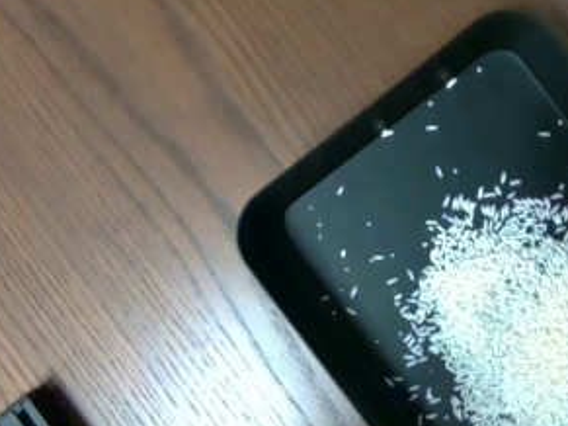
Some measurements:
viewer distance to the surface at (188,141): 37.5 cm
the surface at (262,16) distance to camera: 36.4 cm
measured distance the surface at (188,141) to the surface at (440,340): 18.3 cm
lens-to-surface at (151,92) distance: 38.0 cm
